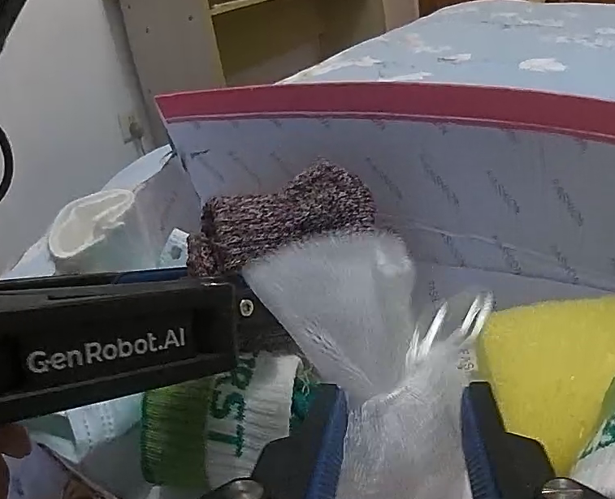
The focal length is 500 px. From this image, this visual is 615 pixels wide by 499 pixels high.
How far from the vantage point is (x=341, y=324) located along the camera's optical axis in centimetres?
14.9

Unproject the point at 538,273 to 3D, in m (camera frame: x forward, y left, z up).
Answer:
(0.203, -0.100, -0.010)

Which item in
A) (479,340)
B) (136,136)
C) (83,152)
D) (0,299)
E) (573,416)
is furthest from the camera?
(136,136)

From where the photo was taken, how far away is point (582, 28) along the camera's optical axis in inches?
27.62

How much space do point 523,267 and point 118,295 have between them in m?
0.175

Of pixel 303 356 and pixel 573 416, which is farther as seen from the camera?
pixel 303 356

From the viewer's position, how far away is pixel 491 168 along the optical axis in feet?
0.598

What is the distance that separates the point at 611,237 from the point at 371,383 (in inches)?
4.36

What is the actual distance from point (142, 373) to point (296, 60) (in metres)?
2.211

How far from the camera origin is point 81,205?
204 mm

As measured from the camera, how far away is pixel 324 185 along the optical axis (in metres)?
0.187

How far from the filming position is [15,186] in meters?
1.244

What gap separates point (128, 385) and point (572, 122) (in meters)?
0.154

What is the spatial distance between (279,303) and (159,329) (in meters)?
0.061

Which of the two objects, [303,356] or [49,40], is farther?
[49,40]

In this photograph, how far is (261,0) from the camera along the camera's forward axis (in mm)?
1394

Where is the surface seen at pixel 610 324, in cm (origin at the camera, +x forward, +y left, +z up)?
(13.7, -9.5, -2.4)

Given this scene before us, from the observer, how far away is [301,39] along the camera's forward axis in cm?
210.8

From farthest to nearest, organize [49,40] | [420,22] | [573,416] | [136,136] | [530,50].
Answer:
[136,136], [49,40], [420,22], [530,50], [573,416]

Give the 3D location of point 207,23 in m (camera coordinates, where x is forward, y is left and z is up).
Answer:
(1.238, 0.290, 0.603)

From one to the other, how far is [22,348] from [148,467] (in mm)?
88

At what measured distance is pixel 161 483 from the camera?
5.70 inches

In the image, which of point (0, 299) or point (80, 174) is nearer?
point (0, 299)
